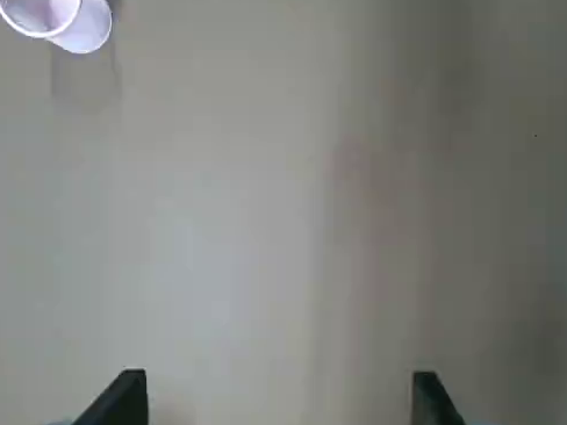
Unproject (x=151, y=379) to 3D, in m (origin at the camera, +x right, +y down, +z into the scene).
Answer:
(-0.191, 0.242, 0.651)

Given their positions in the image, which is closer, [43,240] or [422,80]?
[422,80]

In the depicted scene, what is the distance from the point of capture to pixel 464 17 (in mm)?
579

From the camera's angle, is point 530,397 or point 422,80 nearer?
point 422,80

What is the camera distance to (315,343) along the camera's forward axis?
0.637m

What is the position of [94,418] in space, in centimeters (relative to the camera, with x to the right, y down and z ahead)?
(-4.6, 5.0, 10.9)

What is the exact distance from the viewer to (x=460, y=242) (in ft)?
2.010

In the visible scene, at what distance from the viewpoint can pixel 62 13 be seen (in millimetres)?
597

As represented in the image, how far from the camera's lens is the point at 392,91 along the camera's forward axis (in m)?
0.592

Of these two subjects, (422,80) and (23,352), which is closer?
(422,80)

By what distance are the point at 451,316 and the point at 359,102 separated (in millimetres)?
326

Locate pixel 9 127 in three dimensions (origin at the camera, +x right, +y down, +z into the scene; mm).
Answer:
(-360, -112, 614)

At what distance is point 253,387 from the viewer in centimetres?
64.8

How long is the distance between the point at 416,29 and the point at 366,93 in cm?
10.2

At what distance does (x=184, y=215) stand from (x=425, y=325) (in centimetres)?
37.3

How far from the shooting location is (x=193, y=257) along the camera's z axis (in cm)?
62.7

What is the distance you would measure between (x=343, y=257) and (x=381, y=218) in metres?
0.075

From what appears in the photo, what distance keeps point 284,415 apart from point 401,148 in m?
0.420

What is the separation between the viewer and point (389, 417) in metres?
0.647

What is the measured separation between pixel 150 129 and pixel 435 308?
462 mm

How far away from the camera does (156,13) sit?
59.1 centimetres
